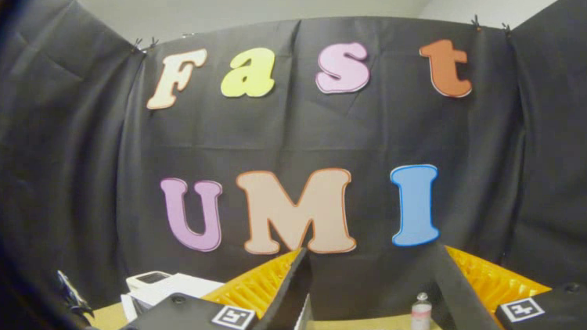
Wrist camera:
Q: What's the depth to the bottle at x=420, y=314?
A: Approximately 56.6 cm.
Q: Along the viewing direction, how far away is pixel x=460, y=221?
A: It's about 69.9 cm away.
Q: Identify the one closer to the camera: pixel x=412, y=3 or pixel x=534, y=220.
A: Pixel x=534, y=220, it seems.
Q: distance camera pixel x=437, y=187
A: Depth: 73.6 cm.
